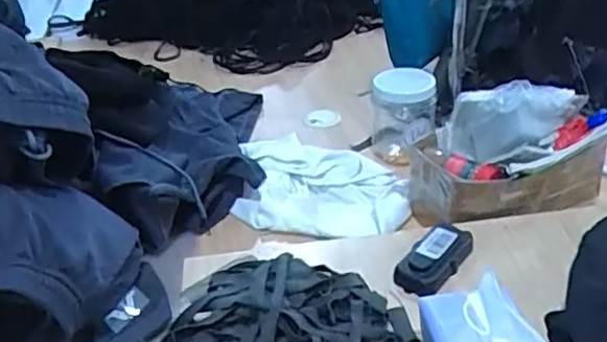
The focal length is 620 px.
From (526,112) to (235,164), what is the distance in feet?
1.255

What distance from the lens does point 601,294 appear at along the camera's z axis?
0.525 meters

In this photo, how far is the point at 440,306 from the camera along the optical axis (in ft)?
1.890

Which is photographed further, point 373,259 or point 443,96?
point 443,96

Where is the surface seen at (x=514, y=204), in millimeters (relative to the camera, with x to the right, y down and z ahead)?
(256, 41, 757)

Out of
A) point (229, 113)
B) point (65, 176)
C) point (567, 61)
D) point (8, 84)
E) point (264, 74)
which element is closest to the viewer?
point (8, 84)

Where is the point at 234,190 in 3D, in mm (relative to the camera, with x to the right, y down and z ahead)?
(-96, 28, 871)

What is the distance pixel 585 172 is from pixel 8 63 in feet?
2.286

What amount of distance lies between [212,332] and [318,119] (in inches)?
22.18

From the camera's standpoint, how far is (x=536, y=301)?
669mm

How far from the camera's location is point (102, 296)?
0.662 m

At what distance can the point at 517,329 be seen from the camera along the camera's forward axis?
0.507m

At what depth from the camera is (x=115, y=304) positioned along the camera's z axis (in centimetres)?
69.5

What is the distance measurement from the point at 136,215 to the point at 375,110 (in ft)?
1.352

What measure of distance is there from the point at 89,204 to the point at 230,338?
0.232m

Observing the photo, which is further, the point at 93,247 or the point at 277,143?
the point at 277,143

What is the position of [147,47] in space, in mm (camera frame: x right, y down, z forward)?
(-381, -301, 1527)

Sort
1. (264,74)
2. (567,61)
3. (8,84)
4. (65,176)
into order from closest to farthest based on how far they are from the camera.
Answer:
(8,84), (65,176), (567,61), (264,74)

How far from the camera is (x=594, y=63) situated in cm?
102.7

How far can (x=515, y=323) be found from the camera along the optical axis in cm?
51.1

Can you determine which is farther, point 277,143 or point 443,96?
point 443,96

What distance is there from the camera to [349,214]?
2.759 ft

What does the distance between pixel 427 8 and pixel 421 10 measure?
12 mm
